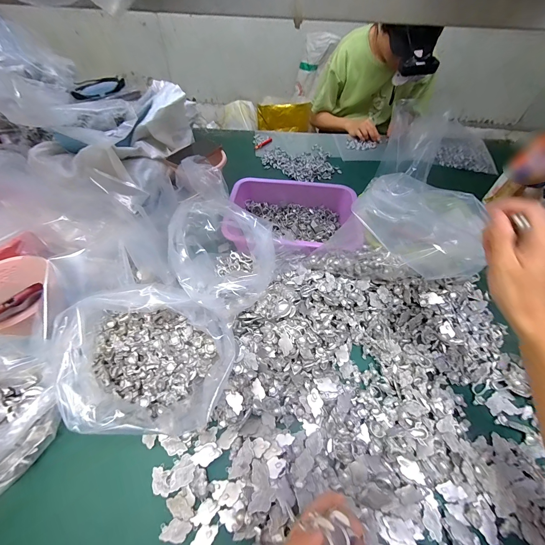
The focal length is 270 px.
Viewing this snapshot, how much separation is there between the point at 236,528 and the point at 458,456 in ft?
1.048

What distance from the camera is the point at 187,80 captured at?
64.61 inches

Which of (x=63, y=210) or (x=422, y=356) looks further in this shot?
(x=63, y=210)

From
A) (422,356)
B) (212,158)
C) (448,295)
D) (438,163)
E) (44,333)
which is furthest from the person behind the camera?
(438,163)

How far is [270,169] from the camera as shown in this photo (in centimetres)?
86.1

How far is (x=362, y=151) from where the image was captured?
0.954 meters

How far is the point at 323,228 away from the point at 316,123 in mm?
709

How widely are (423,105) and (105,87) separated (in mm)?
1102

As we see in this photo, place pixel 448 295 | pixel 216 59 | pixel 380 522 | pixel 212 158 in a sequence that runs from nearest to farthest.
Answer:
pixel 380 522 < pixel 448 295 < pixel 212 158 < pixel 216 59

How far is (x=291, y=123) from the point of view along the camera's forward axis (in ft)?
4.703

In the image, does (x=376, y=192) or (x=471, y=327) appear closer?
(x=376, y=192)

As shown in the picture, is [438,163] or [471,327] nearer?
[471,327]

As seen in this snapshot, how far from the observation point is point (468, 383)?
45.8 cm

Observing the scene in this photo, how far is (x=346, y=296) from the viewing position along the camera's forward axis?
1.639ft

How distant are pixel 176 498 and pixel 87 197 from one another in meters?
0.580

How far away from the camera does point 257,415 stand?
0.414 meters

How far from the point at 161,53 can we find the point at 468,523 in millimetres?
2128

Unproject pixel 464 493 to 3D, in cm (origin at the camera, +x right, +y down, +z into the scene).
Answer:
(25.7, 29.6, 36.1)

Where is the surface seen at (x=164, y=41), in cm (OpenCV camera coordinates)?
(-58.9, -126.1, 147.1)

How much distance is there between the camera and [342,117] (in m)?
1.093

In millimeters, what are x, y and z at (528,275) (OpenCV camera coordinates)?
(246, 3, 260)

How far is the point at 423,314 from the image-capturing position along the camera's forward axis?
498mm

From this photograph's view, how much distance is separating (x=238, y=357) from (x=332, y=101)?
1.086 m
